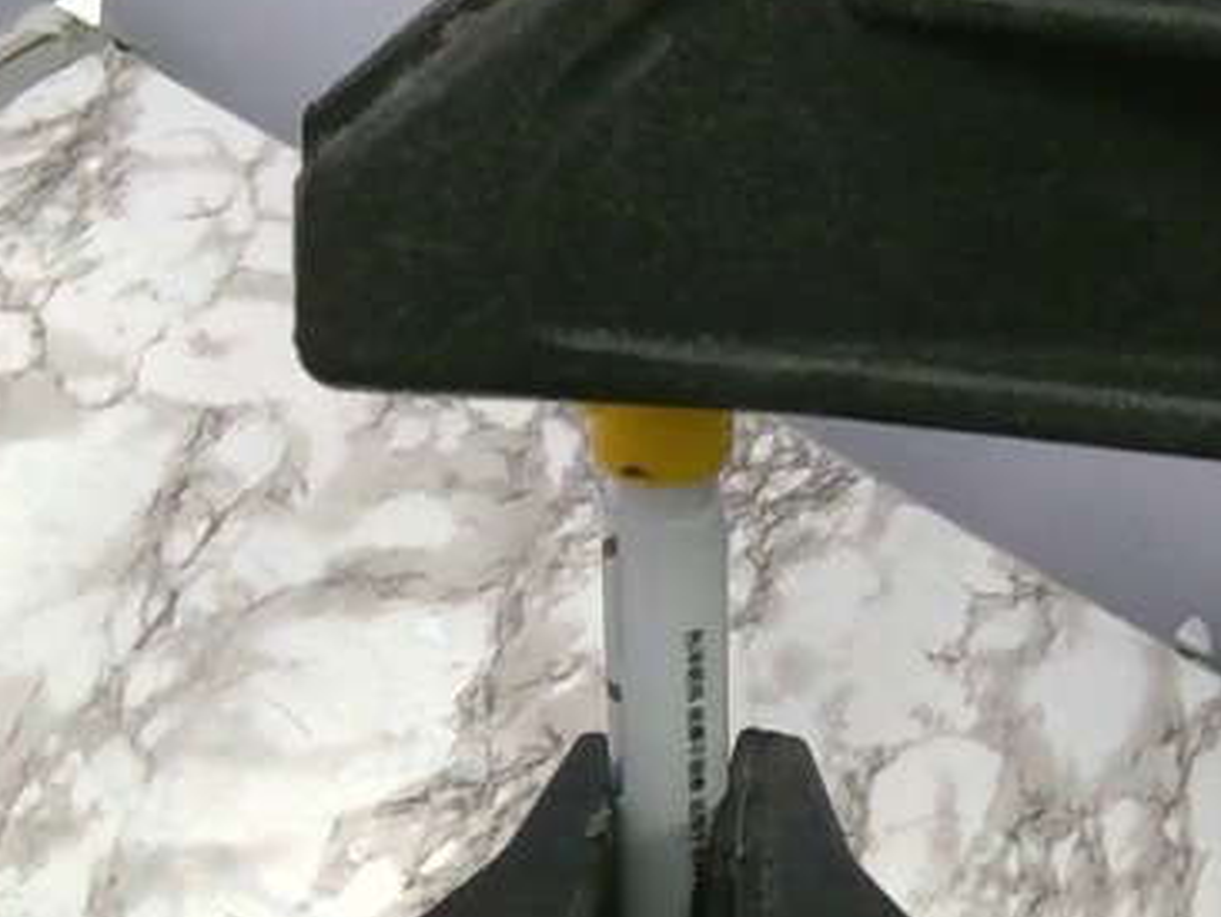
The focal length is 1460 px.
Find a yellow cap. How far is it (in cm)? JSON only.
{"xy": [653, 443], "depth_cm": 10.7}
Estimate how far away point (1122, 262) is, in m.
0.092
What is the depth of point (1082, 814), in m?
0.635
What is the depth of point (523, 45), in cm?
7.9
